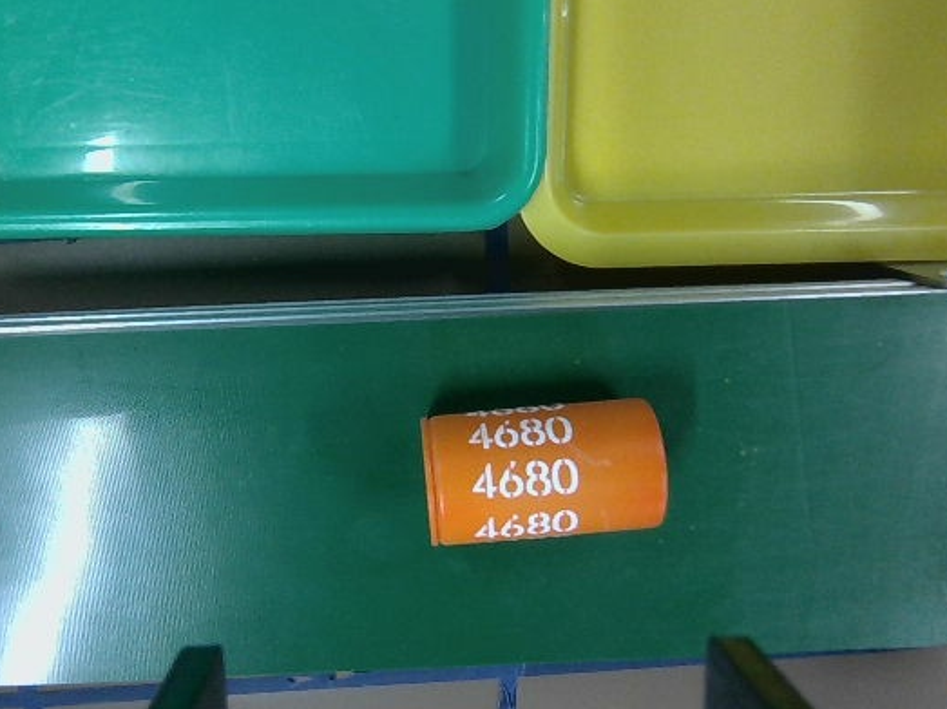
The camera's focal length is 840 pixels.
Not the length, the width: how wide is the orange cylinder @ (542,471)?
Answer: 4.6 centimeters
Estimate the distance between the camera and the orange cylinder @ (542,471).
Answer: 28.6 centimeters
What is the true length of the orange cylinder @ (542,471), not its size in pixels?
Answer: 8.2 centimeters
